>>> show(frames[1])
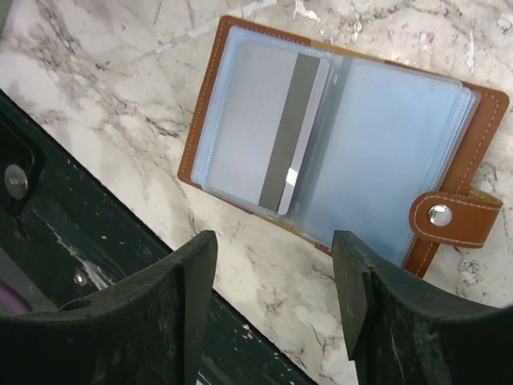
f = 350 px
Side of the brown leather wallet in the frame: right.
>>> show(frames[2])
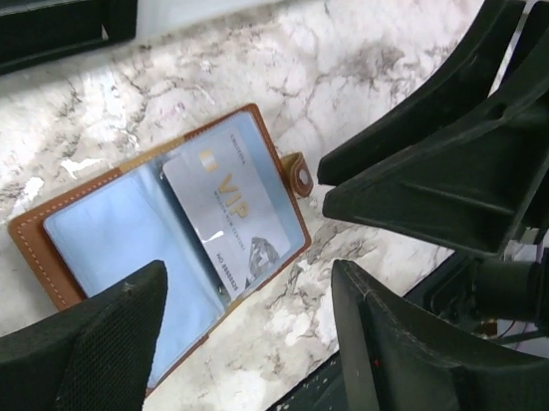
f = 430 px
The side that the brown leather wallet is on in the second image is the left.
